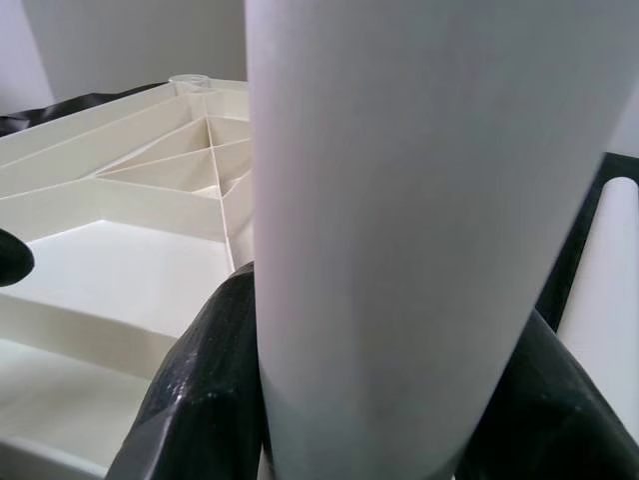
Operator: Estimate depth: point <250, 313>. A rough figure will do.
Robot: I'd say 0.07 metres.
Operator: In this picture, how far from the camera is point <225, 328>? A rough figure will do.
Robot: Point <225, 328> sits about 0.06 metres away.
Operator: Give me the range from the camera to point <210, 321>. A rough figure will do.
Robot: I'd say 0.06 metres.
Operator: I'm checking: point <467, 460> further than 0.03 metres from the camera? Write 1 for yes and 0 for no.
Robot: 1
